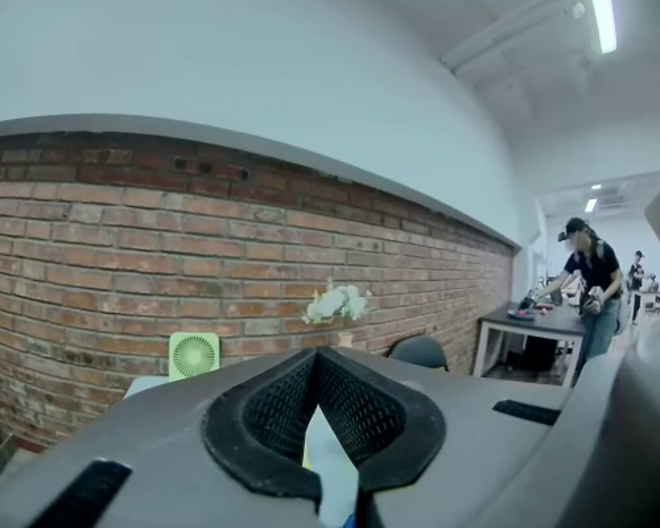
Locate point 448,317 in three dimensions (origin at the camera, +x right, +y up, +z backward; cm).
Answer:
(72.2, -33.2, -113.4)

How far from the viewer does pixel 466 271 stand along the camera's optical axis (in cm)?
126.2

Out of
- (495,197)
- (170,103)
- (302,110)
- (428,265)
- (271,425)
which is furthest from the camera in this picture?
(495,197)

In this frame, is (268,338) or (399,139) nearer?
(268,338)

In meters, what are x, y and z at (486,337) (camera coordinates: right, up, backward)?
(1.238, -0.592, -1.348)

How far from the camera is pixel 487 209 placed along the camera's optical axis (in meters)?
1.179

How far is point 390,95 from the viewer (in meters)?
0.672

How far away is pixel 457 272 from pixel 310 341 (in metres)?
1.042

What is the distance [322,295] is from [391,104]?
2.634ft

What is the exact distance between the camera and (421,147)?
30.09 inches

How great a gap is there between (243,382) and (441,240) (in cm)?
122.6

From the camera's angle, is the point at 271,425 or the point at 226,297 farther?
the point at 226,297

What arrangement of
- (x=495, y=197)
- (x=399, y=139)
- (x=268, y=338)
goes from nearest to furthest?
(x=268, y=338), (x=399, y=139), (x=495, y=197)

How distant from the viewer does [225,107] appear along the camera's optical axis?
37.2cm

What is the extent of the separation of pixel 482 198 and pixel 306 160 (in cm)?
123.0

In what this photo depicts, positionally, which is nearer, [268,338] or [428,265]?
[268,338]

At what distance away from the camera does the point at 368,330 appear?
2.611 ft

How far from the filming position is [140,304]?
40.0 centimetres

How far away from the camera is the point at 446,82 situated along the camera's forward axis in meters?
1.012

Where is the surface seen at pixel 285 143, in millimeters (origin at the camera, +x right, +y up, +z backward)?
(-112, 316, -461)

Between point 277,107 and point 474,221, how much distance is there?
47.70 inches

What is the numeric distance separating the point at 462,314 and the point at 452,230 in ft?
1.907

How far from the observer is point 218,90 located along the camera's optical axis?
35.7 cm
